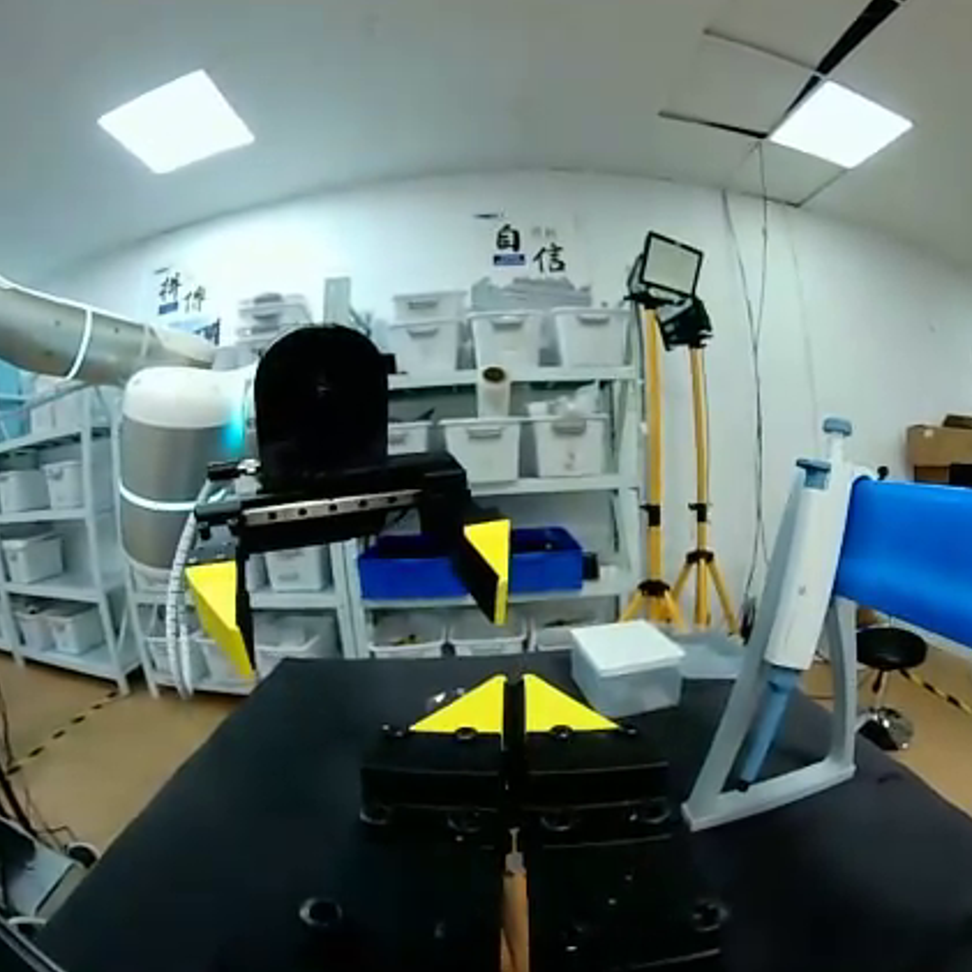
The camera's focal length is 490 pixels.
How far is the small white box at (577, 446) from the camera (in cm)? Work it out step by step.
Real size: about 27.3 cm
Edge pixels: (534, 446), (606, 446)
Apparent size = 606 - 534 = 72 px
Distance from the camera = focal length * real size / apparent size = 490 * 27.3 / 72 = 185.8 cm
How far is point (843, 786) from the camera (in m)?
0.300
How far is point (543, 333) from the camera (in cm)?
186.7
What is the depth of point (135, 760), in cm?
127.5
